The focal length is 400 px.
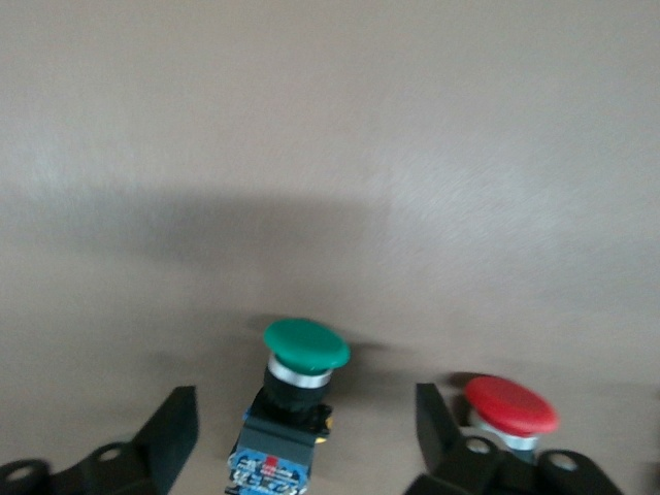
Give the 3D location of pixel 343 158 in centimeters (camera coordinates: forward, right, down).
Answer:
(18.9, 0.5, -4.3)

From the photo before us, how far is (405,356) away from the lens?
195mm

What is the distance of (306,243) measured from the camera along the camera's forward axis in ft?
0.63

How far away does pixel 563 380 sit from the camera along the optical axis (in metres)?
0.19

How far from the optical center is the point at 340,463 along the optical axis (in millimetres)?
201

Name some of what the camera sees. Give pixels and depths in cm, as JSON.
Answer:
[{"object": "red-capped button", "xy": [510, 405], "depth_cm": 17.3}, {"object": "green button", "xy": [300, 383], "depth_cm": 17.1}]

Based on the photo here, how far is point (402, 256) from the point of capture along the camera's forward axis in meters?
0.19

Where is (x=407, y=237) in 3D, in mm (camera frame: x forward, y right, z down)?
(191, 36, -5)

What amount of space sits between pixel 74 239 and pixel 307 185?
0.393 feet

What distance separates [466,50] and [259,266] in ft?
0.46

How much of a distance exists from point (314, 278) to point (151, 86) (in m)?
0.12

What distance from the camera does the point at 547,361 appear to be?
193 mm

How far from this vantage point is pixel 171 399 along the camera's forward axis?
0.451ft

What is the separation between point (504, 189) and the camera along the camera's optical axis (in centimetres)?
18.7

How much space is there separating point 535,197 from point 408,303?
0.08 m
